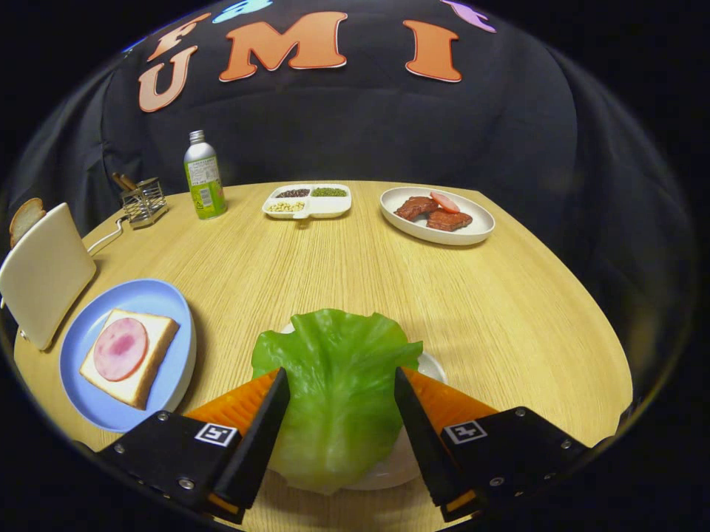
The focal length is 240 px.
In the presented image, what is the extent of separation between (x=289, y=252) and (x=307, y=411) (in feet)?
0.787

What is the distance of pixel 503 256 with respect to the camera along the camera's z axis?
0.331m

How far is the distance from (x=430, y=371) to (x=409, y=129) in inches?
26.17

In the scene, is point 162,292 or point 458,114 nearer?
point 162,292

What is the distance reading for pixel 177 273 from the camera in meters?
0.264

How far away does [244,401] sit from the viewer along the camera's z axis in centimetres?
9.1

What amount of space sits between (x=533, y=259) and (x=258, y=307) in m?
0.416

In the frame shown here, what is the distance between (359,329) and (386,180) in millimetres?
615

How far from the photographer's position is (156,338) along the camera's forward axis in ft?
0.498

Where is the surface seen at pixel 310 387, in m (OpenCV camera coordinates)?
(-0.027, 0.085, 0.129)

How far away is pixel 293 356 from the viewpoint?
14.6cm

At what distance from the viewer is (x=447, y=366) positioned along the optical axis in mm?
179

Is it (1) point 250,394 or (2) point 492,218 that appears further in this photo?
(2) point 492,218

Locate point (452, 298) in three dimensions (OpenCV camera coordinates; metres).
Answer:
(0.109, 0.040, 0.252)

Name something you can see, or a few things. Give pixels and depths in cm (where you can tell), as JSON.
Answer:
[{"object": "leafy greens", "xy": [336, 391], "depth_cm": 12.7}, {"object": "blue plate", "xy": [148, 295], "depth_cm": 19.8}, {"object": "bottle", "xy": [204, 176], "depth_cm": 34.8}, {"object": "white tray", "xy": [431, 366], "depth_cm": 15.9}, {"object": "cream toaster", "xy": [43, 273]}, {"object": "white dish", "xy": [324, 207], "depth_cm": 41.6}]

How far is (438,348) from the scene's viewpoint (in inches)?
7.69

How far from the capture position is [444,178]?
0.657 meters

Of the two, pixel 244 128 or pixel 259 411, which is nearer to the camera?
pixel 259 411
